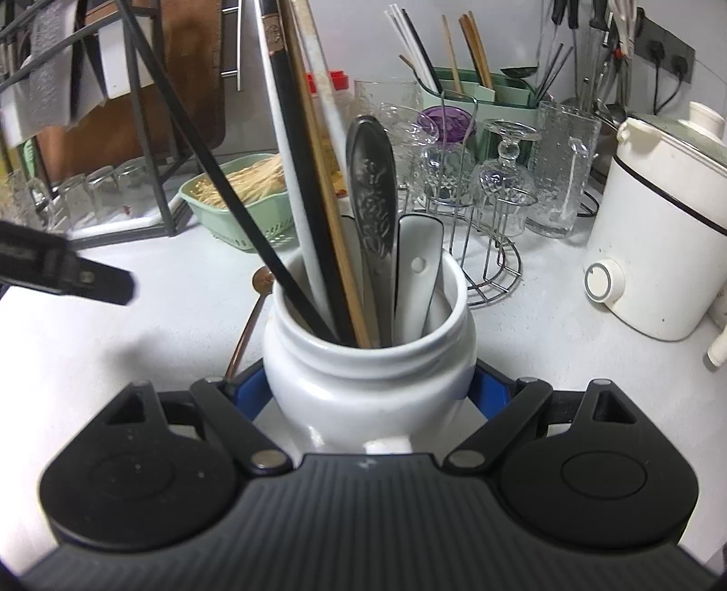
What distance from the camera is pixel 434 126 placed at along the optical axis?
0.278 metres

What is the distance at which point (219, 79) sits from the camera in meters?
0.351

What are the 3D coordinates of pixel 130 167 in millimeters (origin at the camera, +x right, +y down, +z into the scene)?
(-326, -154, 360)

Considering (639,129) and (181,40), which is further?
(181,40)

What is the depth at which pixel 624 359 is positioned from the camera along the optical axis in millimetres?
223

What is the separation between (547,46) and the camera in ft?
1.231

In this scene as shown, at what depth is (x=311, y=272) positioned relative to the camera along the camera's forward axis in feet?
0.335

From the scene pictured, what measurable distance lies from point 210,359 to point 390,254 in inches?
7.73

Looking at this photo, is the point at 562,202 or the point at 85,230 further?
the point at 85,230

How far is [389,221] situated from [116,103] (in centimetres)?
49.7

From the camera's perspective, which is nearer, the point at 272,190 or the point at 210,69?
the point at 272,190

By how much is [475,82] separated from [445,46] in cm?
8.3

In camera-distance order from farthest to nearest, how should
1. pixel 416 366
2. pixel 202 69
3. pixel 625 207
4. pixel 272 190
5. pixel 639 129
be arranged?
1. pixel 202 69
2. pixel 272 190
3. pixel 625 207
4. pixel 639 129
5. pixel 416 366

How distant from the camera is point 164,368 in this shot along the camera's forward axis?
22.3 centimetres

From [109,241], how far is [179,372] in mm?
286

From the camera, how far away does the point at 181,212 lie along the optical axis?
0.402m

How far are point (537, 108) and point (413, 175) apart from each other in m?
0.218

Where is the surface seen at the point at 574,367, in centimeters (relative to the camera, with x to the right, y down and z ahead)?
(16.3, 6.9, 22.4)

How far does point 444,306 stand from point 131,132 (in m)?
0.495

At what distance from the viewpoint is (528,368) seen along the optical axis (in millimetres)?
226

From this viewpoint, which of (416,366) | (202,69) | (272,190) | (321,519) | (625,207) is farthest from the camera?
(202,69)

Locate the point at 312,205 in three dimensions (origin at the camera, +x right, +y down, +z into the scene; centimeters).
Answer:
(-1.6, -2.2, 9.6)

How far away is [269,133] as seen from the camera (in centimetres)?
46.9
